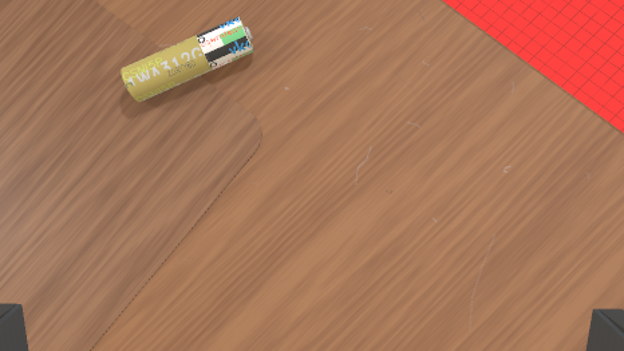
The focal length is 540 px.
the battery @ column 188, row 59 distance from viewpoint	203mm
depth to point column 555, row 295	169mm
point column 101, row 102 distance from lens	219mm
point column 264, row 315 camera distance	182mm
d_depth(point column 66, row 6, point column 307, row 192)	44mm
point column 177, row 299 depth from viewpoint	189mm
